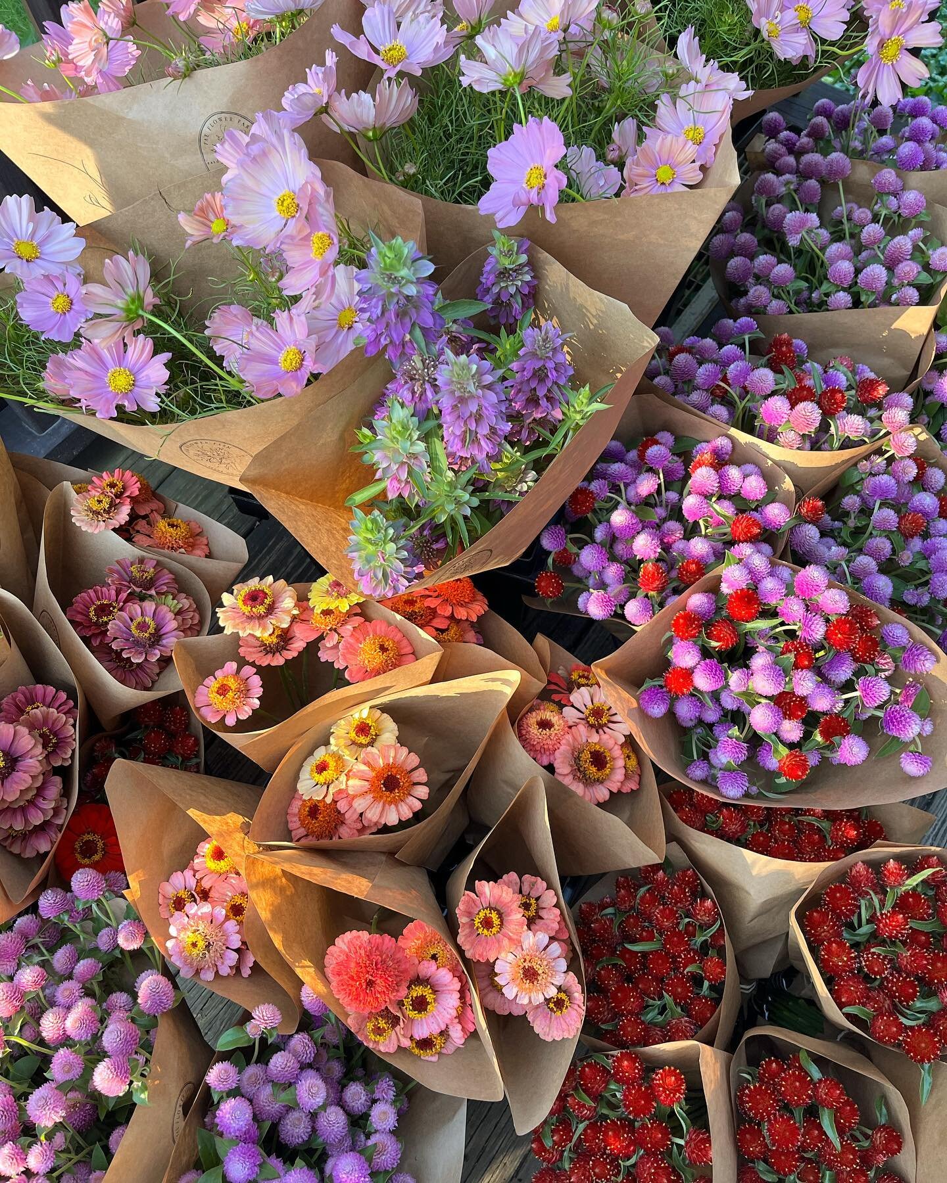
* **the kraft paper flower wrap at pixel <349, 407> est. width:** 281 millimeters
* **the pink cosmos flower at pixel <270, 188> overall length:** 78 millimeters
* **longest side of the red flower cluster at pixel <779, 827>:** 152 millimeters
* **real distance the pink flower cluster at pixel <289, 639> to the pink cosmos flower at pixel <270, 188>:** 318 millimeters
